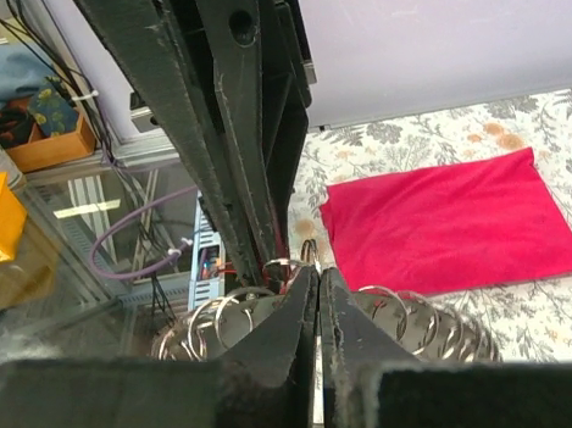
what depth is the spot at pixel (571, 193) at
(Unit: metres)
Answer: 0.619 m or so.
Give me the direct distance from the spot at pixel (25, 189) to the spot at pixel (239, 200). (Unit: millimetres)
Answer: About 795 mm.
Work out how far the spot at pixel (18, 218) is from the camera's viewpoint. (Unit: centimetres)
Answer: Approximately 75.2 cm.
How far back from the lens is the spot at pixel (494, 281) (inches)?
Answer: Approximately 21.2 in.
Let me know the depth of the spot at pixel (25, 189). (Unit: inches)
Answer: 32.9 in from the camera.
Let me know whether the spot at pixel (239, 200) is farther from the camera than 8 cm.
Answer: Yes
